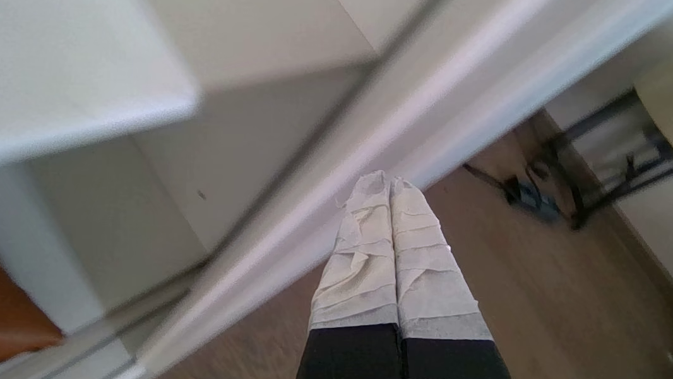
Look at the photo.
**Question:** which of the surface at [624, 222] and the surface at [5, 26] does the camera see from farther away
**Answer:** The surface at [624, 222] is deeper.

**Question:** which of the surface at [278, 309] and the surface at [648, 258] does the camera see from farther away
**Answer:** The surface at [648, 258] is deeper.

**Question:** which of the surface at [5, 144] and the surface at [139, 77] does the camera see from farther away
**Answer:** The surface at [139, 77] is deeper.

**Question:** Tell me the distance from the viewpoint to the surface at [91, 284].
**Answer:** I'd estimate 59.3 cm.

**Question:** Measure the straight-line distance from the surface at [139, 77] to the surface at [648, 258].
**Answer:** approx 227.7 cm

